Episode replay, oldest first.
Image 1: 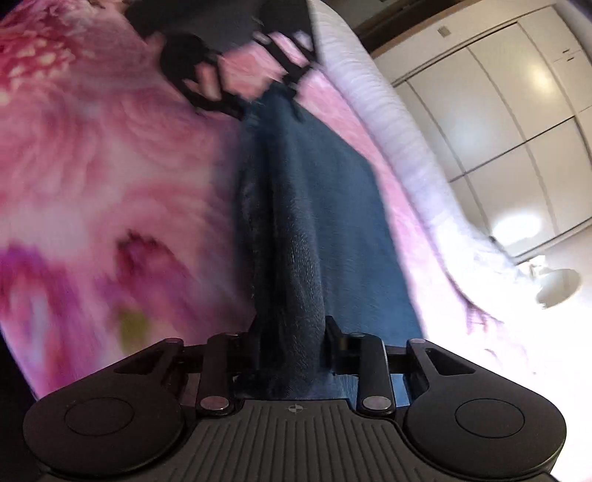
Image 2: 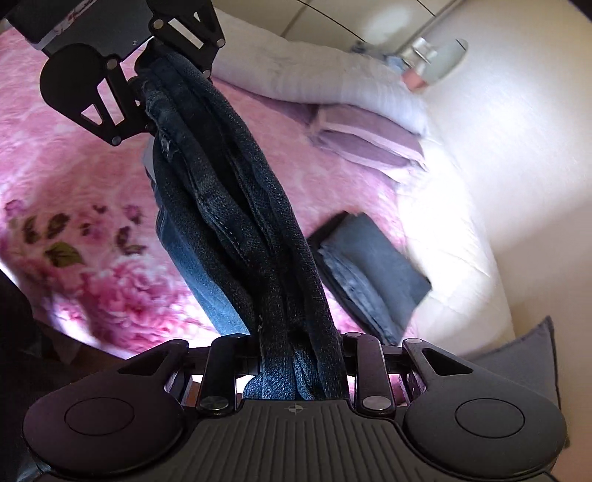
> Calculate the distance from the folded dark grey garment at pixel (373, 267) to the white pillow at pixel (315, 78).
Roughly 26.1 in
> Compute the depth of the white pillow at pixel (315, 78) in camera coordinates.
Roughly 31.2 in
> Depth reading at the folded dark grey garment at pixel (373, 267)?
Roughly 25.3 in
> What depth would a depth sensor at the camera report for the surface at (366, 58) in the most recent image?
Roughly 39.1 in
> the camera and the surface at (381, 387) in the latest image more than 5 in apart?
No
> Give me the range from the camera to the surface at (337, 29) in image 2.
Roughly 62.3 in
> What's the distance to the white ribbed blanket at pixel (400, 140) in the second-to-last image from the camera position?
Roughly 25.7 in
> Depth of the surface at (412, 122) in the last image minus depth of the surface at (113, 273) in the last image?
Roughly 19.9 in
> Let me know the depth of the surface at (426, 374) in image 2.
Roughly 2.6 in
